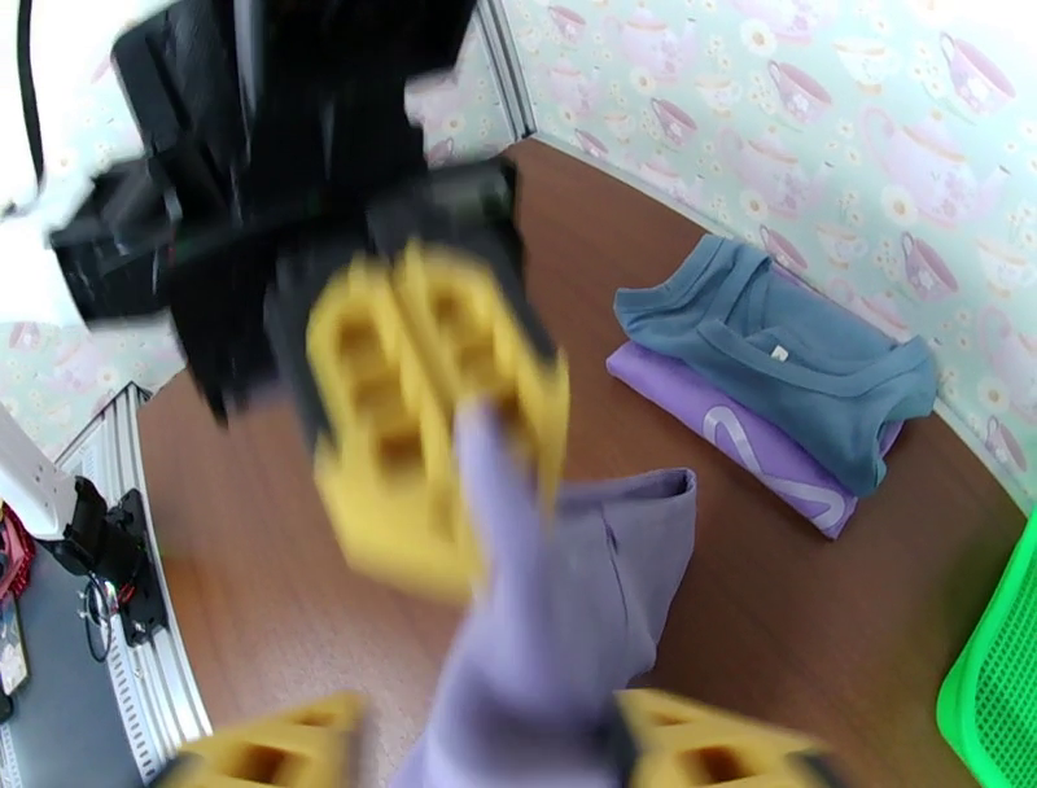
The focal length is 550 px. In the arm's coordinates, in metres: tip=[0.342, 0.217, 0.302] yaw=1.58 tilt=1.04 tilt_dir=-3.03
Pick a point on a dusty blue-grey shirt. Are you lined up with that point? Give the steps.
Dusty blue-grey shirt: at (779, 357)
Going straight down, the gripper lands at: (520, 699)
Error right in the image ≈ 0.168 m
Error up in the image ≈ 0.237 m
Image right, in the arm's axes = (cos(yaw), sin(yaw)) = (cos(1.58), sin(1.58)) = (-0.009, 1.000)
Image up, in the arm's axes = (-sin(yaw), cos(yaw)) = (-1.000, -0.009)
Move = error right × image right + error up × image up = 0.168 × (-0.009, 1.000) + 0.237 × (-1.000, -0.009) = (-0.239, 0.166) m
Goal = tip + move = (0.342, 0.217) + (-0.239, 0.166) = (0.103, 0.383) m
Length of the move = √((-0.239)² + 0.166²) = 0.291 m
Lined up (within 0.02 m)? 0.291 ≥ 0.02, so no
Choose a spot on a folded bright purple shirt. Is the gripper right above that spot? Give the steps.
Folded bright purple shirt: at (739, 454)
Going straight down, the gripper lands at: (520, 699)
Error right in the image ≈ 0.127 m
Error up in the image ≈ 0.180 m
Image right, in the arm's axes = (cos(yaw), sin(yaw)) = (cos(1.58), sin(1.58)) = (-0.009, 1.000)
Image up, in the arm's axes = (-sin(yaw), cos(yaw)) = (-1.000, -0.009)
Move = error right × image right + error up × image up = 0.127 × (-0.009, 1.000) + 0.180 × (-1.000, -0.009) = (-0.181, 0.125) m
Goal = tip + move = (0.342, 0.217) + (-0.181, 0.125) = (0.161, 0.342) m
Length of the move = √((-0.181)² + 0.125²) = 0.220 m
Lined up (within 0.02 m)? 0.220 ≥ 0.02, so no
